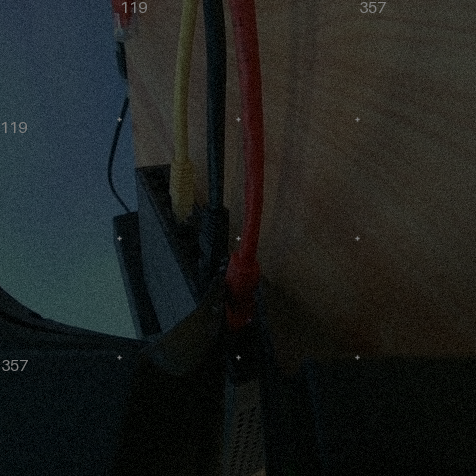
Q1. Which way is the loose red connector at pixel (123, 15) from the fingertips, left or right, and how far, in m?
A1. left by 0.082

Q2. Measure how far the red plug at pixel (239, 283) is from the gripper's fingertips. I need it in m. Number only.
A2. 0.014

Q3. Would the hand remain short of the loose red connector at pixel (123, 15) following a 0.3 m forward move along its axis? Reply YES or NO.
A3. NO

